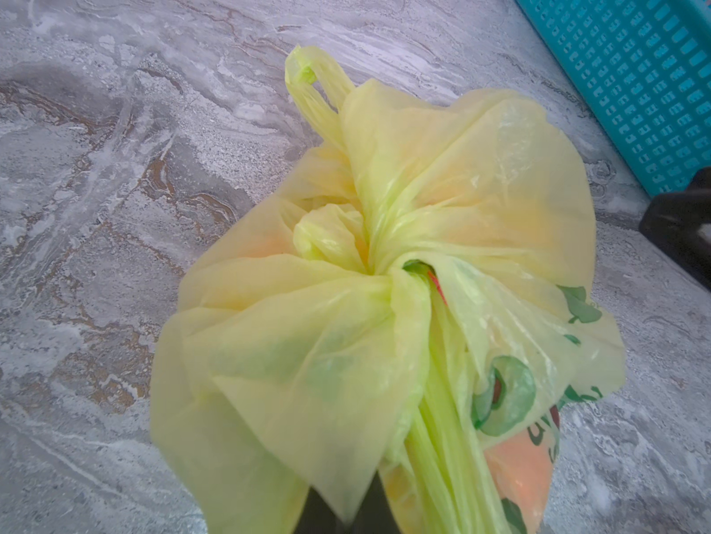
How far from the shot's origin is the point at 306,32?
272 millimetres

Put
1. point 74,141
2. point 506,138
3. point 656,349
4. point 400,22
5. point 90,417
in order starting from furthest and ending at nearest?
point 400,22 > point 656,349 > point 74,141 > point 90,417 > point 506,138

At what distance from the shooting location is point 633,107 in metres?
0.28

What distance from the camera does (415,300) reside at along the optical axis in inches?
3.53

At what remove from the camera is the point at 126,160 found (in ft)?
0.70

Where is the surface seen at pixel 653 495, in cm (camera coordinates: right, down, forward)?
(22.1, 15.7, 23.0)

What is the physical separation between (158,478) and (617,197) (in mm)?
427

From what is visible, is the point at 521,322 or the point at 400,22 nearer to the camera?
the point at 521,322

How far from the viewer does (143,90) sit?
22.8cm

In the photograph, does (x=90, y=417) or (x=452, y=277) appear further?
(x=90, y=417)

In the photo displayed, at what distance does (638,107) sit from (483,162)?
269 millimetres

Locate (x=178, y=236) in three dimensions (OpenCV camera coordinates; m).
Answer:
(-0.125, -0.020, 0.207)

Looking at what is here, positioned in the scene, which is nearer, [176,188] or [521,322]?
[521,322]

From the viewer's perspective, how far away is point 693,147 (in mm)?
251

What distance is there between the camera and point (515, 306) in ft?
0.32

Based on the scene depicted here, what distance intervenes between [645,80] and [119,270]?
43.4 centimetres

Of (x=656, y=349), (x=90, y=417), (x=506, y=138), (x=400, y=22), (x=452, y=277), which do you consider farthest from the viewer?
(x=400, y=22)

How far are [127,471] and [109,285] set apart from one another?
0.345 feet

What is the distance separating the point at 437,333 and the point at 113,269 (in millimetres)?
212

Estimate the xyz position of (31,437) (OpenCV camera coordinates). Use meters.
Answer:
(-0.183, 0.090, 0.165)

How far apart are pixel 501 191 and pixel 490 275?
0.04 metres

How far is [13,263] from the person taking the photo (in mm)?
183

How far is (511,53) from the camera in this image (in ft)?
1.04
